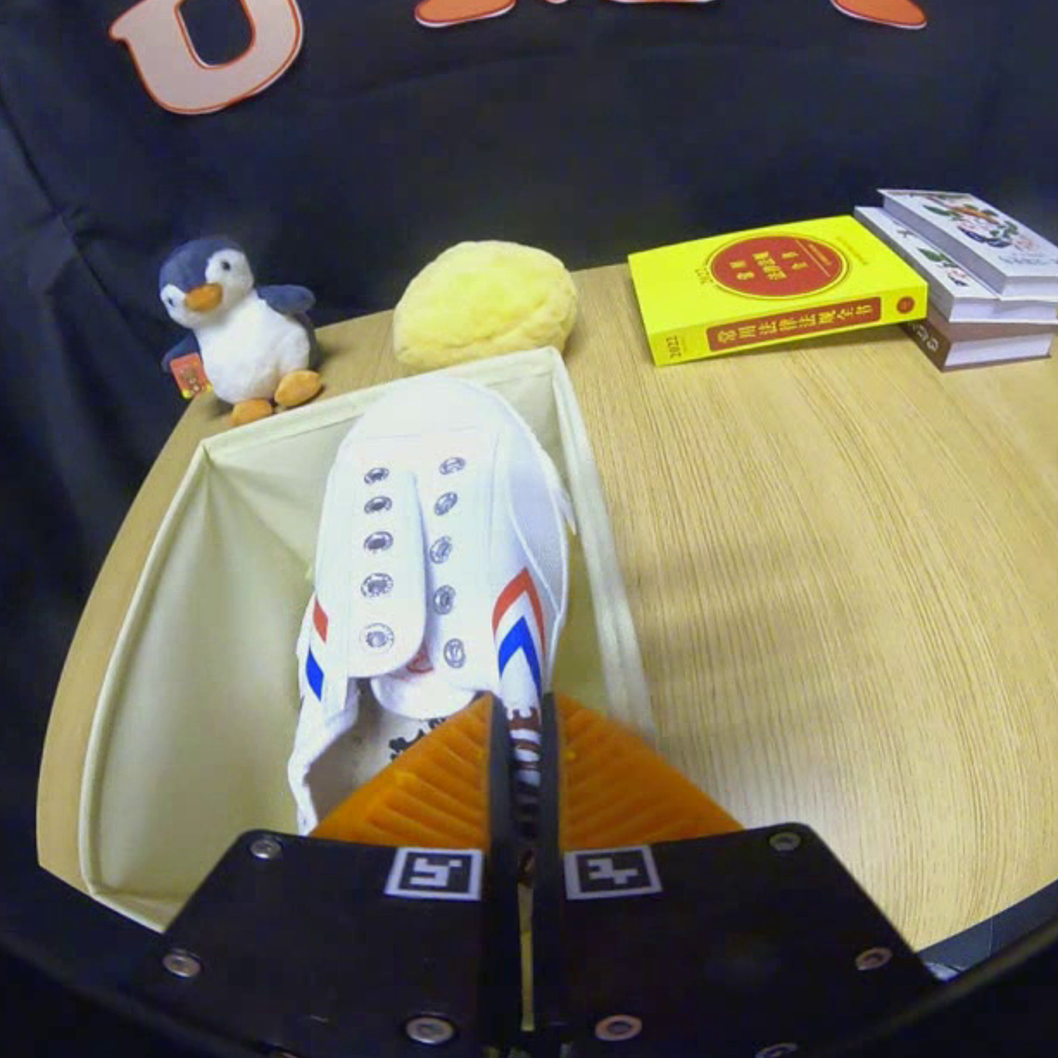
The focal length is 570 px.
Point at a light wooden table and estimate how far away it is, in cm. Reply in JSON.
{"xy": [884, 585], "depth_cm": 28.8}
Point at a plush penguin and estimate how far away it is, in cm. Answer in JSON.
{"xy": [240, 325], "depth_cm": 52.5}
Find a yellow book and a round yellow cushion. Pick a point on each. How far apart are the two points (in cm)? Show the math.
Yellow book: pixel (772, 287), depth ≈ 45.0 cm
Round yellow cushion: pixel (482, 304), depth ≈ 44.5 cm
Difference across the image ≈ 25.9 cm
Depth difference = 45.0 - 44.5 = 0.5 cm
Straight-line distance = √(difference across the image² + depth difference²) = √(25.9² + 0.5²) = 25.9 cm
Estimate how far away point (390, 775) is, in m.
0.101
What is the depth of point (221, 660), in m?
0.245
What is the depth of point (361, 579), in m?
0.156
